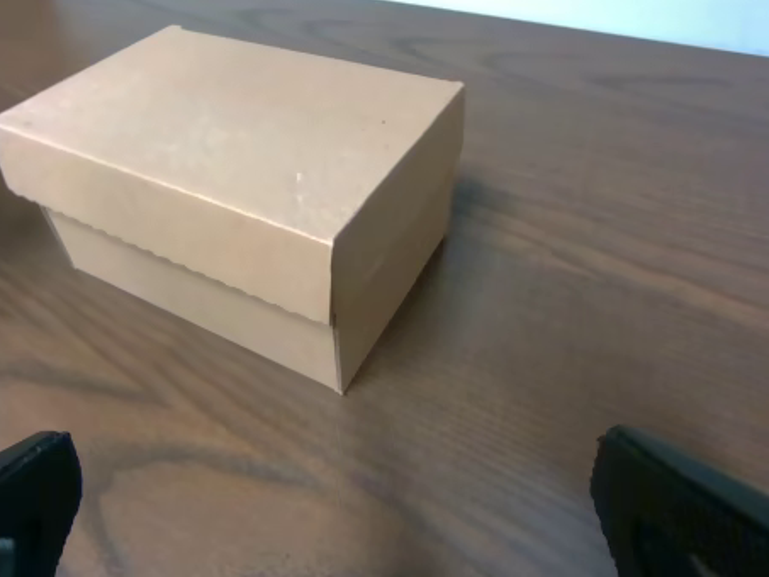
How far apart sideways are the gripper tips and the box at <235, 167>, and in what direction?
Answer: Roughly 1.5 inches to the left for the box at <235, 167>.
Along the viewing direction, how far away is the box at <235, 167>?
Answer: Roughly 8.8 inches from the viewpoint.
